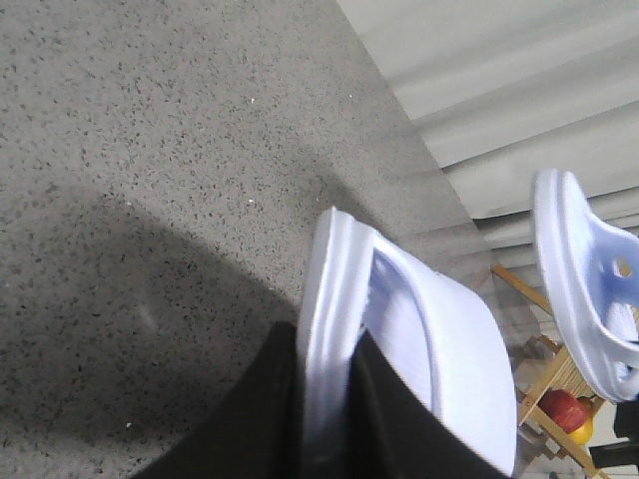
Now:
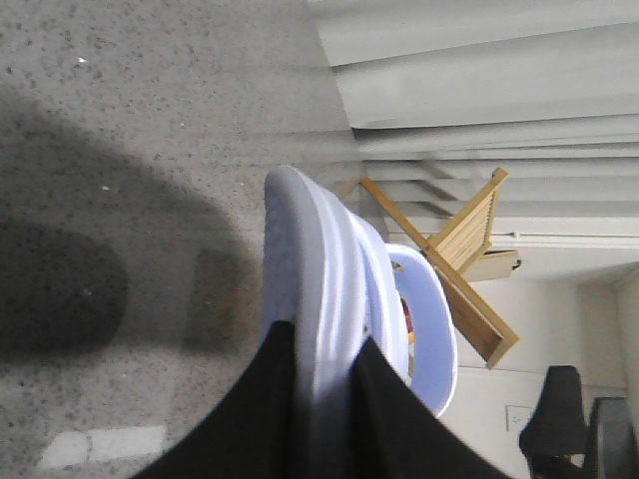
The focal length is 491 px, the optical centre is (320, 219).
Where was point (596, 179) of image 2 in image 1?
out of view
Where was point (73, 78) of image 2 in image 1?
[246, 213]
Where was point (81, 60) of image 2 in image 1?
[250, 200]
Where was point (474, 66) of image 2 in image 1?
[585, 141]
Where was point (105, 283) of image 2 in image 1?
hidden
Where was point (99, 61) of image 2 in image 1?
[261, 199]
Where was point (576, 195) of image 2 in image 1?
out of view
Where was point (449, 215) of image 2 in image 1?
hidden
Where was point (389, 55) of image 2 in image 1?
[495, 148]
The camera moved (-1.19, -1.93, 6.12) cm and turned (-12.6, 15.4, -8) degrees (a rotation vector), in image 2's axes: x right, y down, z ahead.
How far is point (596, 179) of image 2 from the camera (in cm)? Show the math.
Same point in image 1: out of view, so can't triangulate
Depth ~ 102.3 cm
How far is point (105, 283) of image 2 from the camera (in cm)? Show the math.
Same point in image 1: hidden, so can't triangulate
Depth ~ 25.3 cm
